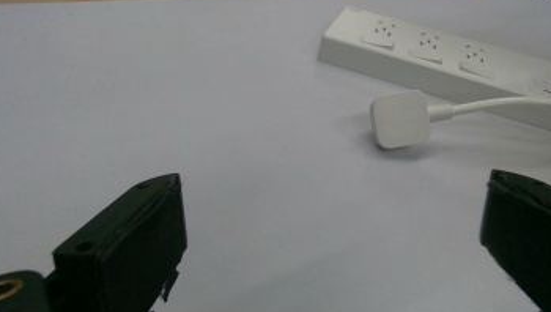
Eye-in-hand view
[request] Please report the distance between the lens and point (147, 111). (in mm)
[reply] Roughly 248 millimetres
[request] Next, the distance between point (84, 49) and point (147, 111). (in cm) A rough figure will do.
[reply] Roughly 10 centimetres
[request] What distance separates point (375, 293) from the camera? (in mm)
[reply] Roughly 161 millimetres
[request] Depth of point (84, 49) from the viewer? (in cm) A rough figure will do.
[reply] Roughly 30 centimetres
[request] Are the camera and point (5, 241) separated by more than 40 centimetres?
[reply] No
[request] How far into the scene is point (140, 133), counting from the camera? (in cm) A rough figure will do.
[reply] Roughly 23 centimetres
